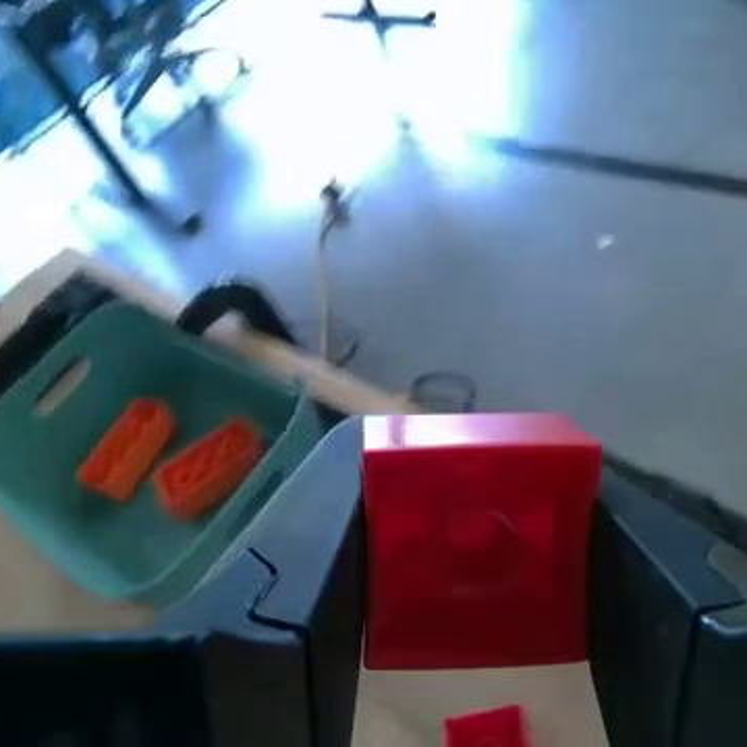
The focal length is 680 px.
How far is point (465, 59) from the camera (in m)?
2.425
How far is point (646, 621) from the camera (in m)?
0.070
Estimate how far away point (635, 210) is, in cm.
169.3
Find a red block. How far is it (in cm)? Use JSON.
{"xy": [480, 480], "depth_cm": 8.3}
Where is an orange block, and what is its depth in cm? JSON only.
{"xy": [117, 465], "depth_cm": 42.2}
